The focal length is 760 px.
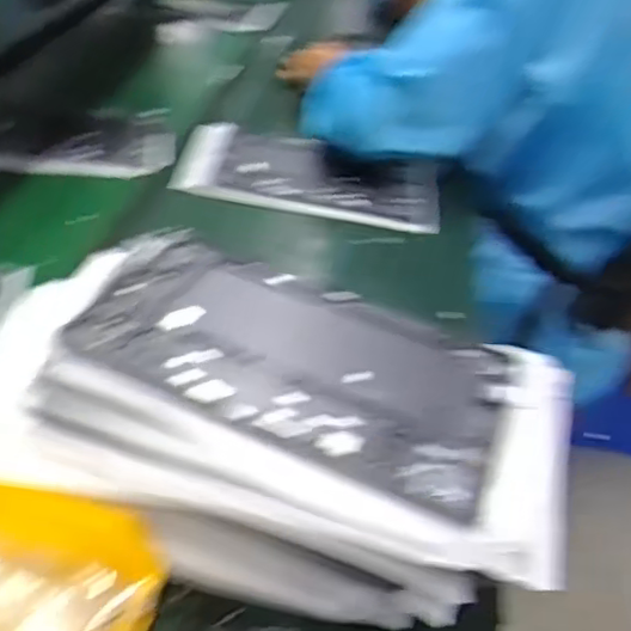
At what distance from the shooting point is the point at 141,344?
44.8cm

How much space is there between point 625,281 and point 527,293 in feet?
0.480

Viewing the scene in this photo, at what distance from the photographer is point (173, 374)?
0.434 meters

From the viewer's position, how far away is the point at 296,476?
0.395 metres

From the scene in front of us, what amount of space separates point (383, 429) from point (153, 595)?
15.8 cm

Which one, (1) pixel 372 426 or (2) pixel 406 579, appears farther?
(1) pixel 372 426

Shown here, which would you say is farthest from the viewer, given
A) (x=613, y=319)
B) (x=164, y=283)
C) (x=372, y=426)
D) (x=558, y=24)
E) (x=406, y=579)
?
(x=613, y=319)

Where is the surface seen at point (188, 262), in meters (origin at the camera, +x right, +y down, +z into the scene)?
(-0.089, -0.036, 0.526)

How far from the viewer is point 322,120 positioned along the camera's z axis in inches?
39.75

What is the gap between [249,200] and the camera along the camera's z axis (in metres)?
0.882

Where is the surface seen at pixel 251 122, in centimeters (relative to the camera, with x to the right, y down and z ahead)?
(-9.4, -27.1, 110.9)

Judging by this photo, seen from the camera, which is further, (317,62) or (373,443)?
(317,62)

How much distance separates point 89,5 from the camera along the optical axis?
139.5 centimetres

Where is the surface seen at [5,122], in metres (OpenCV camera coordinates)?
(-0.407, -0.252, 0.986)

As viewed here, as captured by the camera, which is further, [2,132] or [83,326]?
[2,132]

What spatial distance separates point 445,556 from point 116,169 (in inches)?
26.09

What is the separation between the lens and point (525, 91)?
940mm

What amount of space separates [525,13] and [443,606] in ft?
2.354

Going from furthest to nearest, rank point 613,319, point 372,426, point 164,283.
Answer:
point 613,319
point 164,283
point 372,426

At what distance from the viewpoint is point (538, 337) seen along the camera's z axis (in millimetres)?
1148

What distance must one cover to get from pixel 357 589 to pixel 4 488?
0.670ft

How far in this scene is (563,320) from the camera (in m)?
1.139

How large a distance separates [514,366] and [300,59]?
82.0 centimetres
